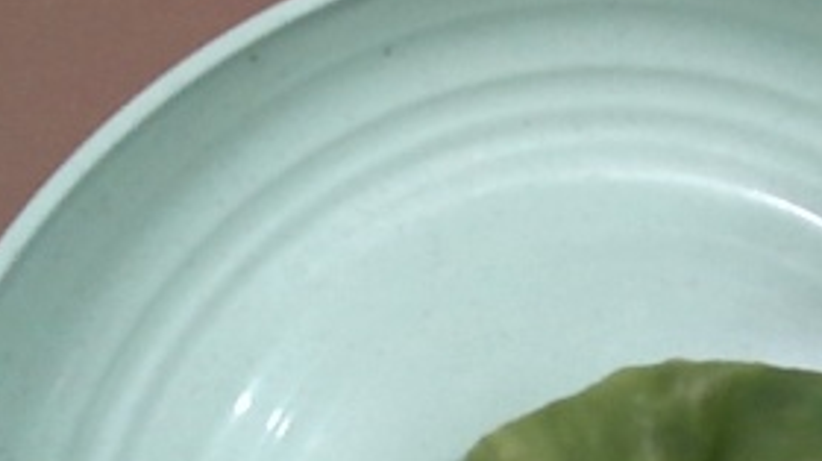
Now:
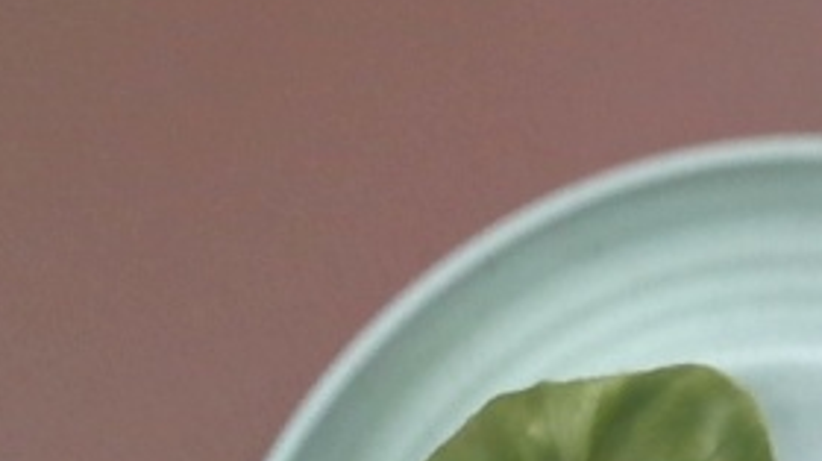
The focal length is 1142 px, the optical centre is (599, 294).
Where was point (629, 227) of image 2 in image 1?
[376, 25]
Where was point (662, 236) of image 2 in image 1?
[413, 39]
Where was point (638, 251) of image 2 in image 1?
[386, 54]
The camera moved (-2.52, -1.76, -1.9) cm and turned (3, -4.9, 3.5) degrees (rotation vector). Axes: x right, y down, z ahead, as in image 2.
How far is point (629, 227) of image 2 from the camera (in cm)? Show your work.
Same point in image 1: (376, 25)
Lens distortion: small
Without the rotation = (376, 25) rotated by (-3, 4.9, -3.5) degrees = (464, 101)
Shift in x = 464 - 629 = -165 px
Pixels from centre = 464 - 599 = -135 px
Depth = (focal length × move right - pixels from centre × move ahead) / shift = (1142 × (-2.52) - (-135) × (-1.9)) / (-165) = (-2877.84 - 256.5) / (-165) = -3134.34 / (-165) = 19.0 cm
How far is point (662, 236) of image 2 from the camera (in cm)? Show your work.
Same point in image 1: (413, 39)
Lens distortion: small
Without the rotation = (413, 39) rotated by (-3, 4.9, -3.5) degrees = (500, 112)
Shift in x = 500 - 662 = -162 px
Pixels from centre = 500 - 599 = -99 px
Depth = (focal length × move right - pixels from centre × move ahead) / shift = (1142 × (-2.52) - (-99) × (-1.9)) / (-162) = (-2877.84 - 188.1) / (-162) = -3065.94 / (-162) = 18.9 cm
